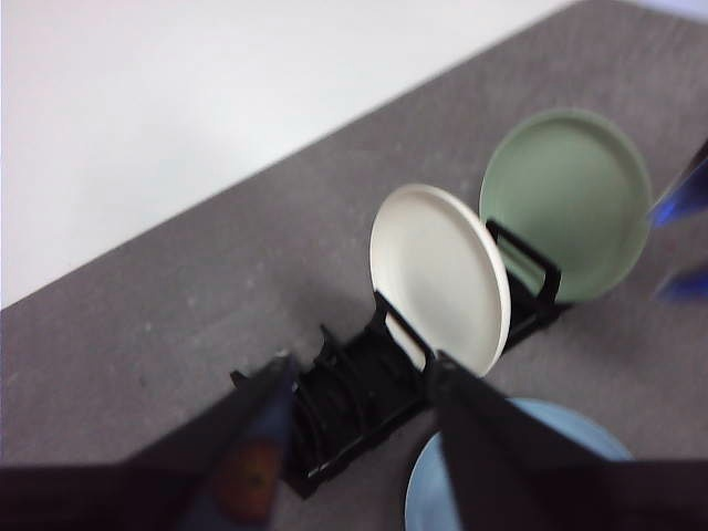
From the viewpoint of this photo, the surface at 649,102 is 0.747 m away.
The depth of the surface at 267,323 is 0.642 m.
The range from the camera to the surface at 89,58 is 0.635 m.
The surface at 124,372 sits 0.640 m from the camera.
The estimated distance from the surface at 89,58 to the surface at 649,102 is 0.777 m.
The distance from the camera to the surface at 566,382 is 0.505 m.
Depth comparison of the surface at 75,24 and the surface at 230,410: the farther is the surface at 75,24.
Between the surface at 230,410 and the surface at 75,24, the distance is 0.682 m.
